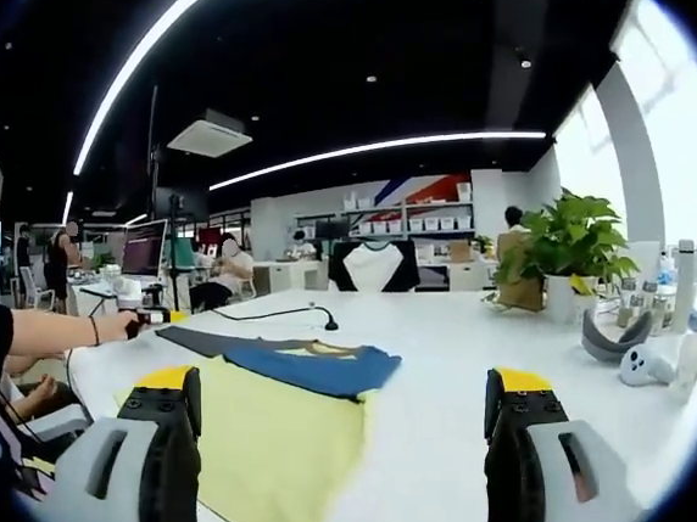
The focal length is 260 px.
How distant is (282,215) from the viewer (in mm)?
5991

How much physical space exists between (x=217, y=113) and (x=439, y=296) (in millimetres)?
3039

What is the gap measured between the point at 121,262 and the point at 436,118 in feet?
12.547

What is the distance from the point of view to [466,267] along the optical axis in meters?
2.746

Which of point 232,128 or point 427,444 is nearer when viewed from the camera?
point 427,444

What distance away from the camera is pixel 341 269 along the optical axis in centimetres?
137.7

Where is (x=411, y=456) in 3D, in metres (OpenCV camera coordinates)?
(0.067, 0.205, 0.205)

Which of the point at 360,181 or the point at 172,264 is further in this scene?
the point at 360,181

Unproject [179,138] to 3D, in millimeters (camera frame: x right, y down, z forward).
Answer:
(-2232, -1628, 2583)

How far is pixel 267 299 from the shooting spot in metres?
1.124

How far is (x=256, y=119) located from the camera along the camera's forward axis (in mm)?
2859

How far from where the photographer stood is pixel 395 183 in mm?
5355

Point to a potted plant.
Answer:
[566, 251]

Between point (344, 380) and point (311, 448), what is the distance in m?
0.163

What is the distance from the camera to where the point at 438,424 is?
0.843 ft

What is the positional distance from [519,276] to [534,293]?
13.0 centimetres

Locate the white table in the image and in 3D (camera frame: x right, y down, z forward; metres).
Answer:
(444, 366), at (0.172, 0.191, 0.413)

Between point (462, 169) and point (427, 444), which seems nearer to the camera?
point (427, 444)

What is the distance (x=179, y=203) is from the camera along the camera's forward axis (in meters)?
1.847
